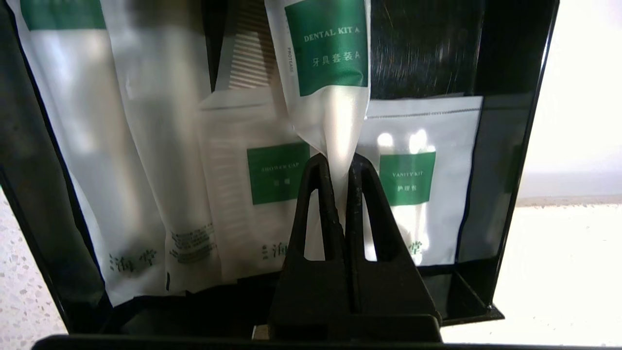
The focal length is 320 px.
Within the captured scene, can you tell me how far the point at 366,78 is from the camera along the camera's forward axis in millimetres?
107

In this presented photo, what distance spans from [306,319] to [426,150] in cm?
11.0

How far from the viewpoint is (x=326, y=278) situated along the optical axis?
0.081 metres

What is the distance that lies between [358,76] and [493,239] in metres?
0.109

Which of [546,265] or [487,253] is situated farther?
[546,265]

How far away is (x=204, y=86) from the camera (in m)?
0.133

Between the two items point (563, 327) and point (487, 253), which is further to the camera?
point (563, 327)

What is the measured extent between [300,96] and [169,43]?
59 mm

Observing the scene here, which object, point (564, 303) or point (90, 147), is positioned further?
point (564, 303)

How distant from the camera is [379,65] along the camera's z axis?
0.143 meters

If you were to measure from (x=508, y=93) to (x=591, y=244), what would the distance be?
0.497 feet

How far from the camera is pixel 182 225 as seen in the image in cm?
14.6

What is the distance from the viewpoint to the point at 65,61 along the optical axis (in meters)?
0.121

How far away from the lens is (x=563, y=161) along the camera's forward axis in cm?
18.7

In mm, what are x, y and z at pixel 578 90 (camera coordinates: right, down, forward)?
(147, -48, 172)

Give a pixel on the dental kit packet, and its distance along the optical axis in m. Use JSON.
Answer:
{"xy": [326, 63], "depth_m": 0.103}

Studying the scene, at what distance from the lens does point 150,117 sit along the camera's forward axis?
0.131m

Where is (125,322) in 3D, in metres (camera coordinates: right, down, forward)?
(-0.094, 0.072, 0.157)
